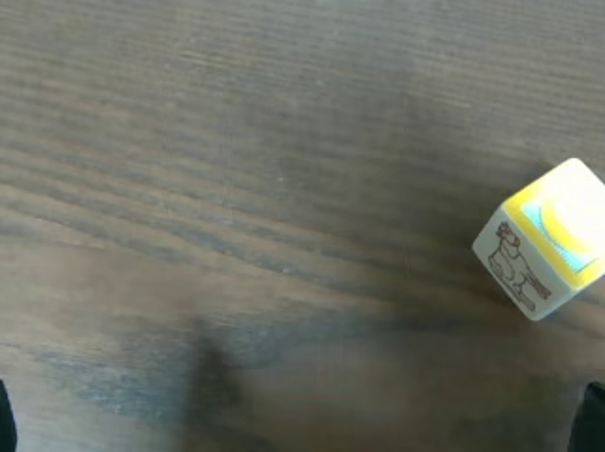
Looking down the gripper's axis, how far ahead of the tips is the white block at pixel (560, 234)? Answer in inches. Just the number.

2.8

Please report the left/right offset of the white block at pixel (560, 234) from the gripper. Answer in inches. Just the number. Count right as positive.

2.9

